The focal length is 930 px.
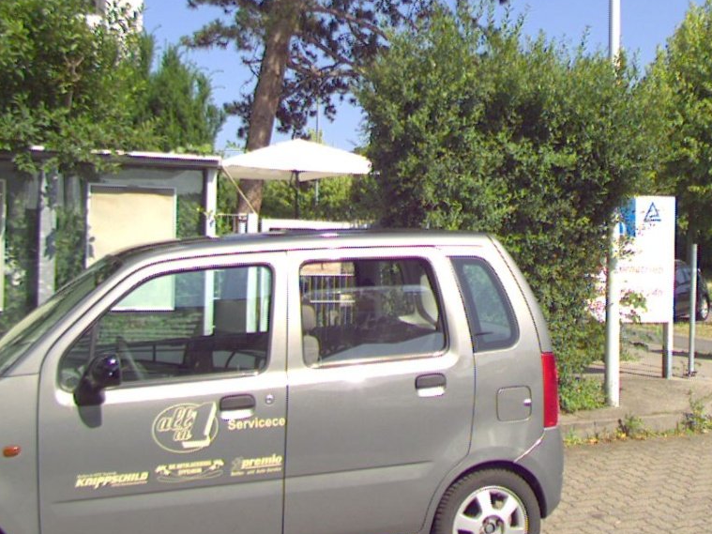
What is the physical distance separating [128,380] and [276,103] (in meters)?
15.6

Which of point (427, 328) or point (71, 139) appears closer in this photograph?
point (427, 328)

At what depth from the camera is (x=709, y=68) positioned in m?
20.2

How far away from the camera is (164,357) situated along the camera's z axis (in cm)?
527

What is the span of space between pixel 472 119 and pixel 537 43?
0.96 metres

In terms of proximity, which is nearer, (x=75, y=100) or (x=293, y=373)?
(x=293, y=373)

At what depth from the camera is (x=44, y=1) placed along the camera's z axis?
233 inches

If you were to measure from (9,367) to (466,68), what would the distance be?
4433 mm

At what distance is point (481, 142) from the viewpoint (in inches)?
283

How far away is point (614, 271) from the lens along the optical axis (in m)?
8.13

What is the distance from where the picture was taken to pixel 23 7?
6.21 meters

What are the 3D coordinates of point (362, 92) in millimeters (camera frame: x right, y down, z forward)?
(54, -1327, 7311)

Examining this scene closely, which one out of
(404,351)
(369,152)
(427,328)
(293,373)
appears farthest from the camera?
(369,152)

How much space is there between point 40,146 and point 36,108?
251 mm

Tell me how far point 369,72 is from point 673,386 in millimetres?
4378

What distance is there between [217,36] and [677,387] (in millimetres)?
7847

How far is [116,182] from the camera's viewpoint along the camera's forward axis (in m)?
6.71

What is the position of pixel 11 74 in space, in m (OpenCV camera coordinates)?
(-2.23, -1.20, 6.10)

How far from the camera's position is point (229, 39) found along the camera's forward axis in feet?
43.2

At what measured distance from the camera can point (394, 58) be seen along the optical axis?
699cm

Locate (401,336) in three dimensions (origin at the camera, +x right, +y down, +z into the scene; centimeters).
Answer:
(25, 36, 510)

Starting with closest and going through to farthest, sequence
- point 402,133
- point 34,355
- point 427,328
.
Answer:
point 34,355, point 427,328, point 402,133

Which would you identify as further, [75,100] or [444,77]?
[444,77]
